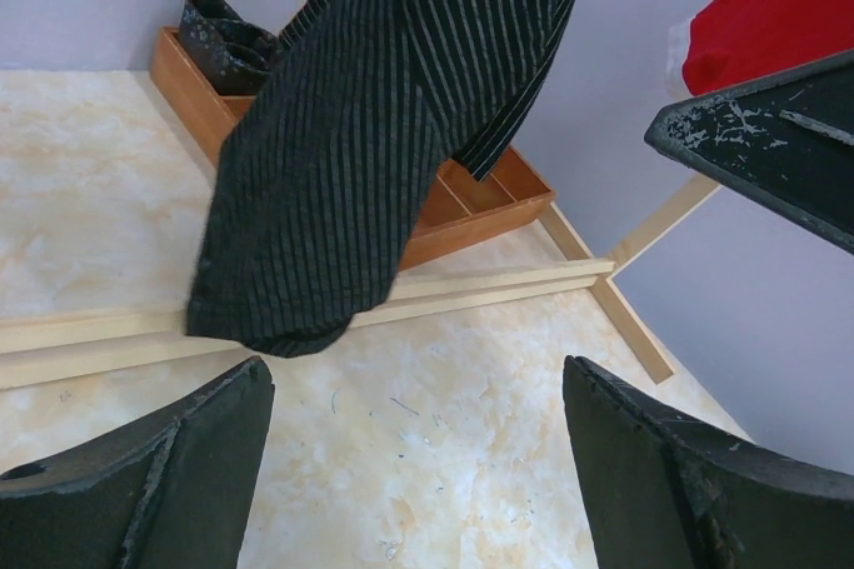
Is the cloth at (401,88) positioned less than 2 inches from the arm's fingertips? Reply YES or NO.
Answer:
NO
